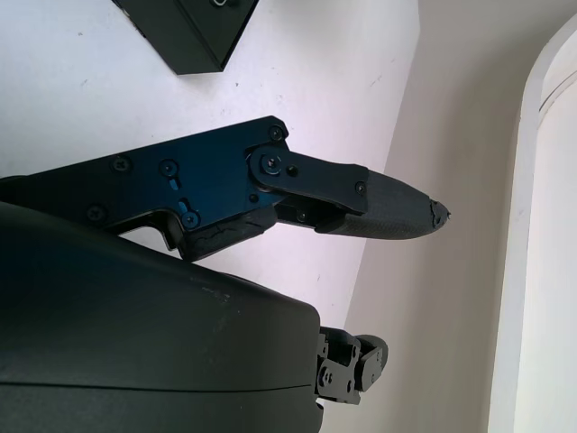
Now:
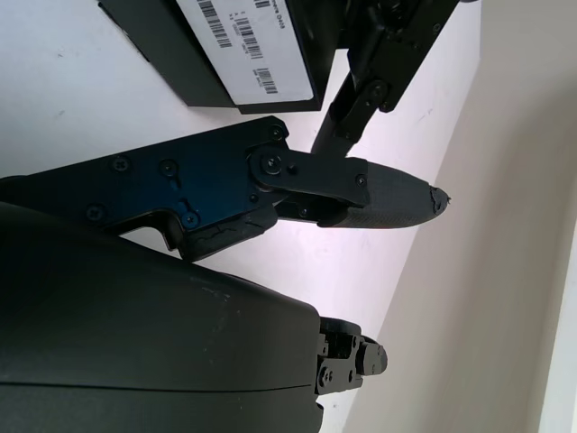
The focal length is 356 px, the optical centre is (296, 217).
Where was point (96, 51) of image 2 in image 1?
[104, 29]
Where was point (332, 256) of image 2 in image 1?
hidden
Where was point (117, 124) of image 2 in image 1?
[125, 90]
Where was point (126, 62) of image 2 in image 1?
[127, 38]
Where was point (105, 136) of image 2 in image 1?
[118, 101]
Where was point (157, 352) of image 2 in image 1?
on the gripper
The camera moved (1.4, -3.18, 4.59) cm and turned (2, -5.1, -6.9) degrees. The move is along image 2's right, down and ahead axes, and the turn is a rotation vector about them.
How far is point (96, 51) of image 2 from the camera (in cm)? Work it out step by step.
Match in image 1: (104, 29)
Lens distortion: small
Corrected for the turn = (104, 29) rotated by (-2, 5.1, 6.9) degrees = (168, 33)
Parallax in x = 168 - 96 = 72 px
Pixels from centre = 168 - 296 = -128 px
Depth = (focal length * move right - pixels from centre * move ahead) / parallax = (356 * 1.4 - (-128) * 4.59) / 72 = (498.4 - (-587.52)) / 72 = 1085.92 / 72 = 15.1 cm
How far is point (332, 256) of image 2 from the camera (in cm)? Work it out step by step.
Match in image 1: hidden, so can't triangulate
Depth: about 39.5 cm
